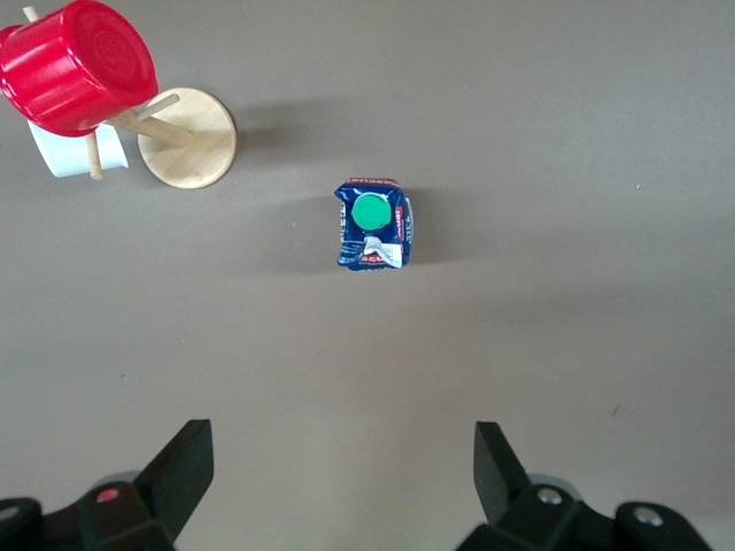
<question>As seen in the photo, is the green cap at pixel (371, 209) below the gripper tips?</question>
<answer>no</answer>
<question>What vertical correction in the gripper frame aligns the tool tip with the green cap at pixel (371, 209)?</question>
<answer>10.4 centimeters up</answer>
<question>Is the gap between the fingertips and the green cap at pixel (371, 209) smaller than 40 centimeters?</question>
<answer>yes</answer>
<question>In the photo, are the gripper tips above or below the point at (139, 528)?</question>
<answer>above</answer>
